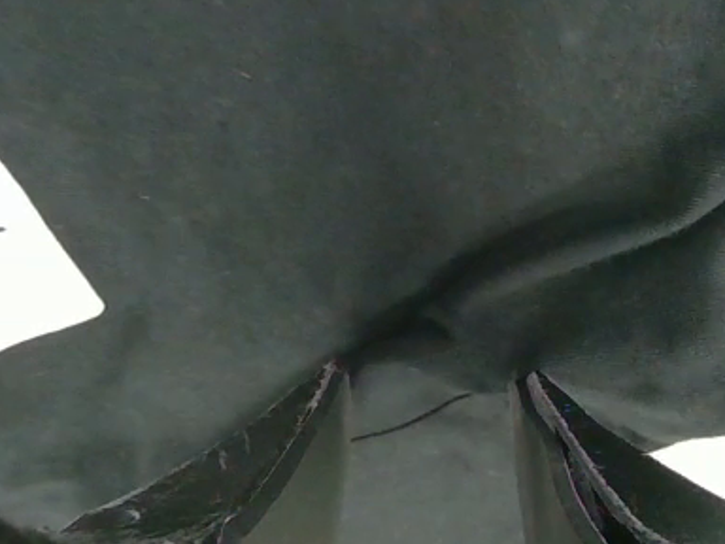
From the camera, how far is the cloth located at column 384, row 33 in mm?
117 millimeters from the camera.
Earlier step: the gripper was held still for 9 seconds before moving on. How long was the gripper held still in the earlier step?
9 seconds
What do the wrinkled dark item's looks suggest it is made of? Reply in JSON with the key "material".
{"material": "fabric"}
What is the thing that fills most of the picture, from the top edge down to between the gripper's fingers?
It is a dark piece of cloth with a fold in it.
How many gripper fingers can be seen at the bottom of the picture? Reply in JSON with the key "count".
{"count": 2}
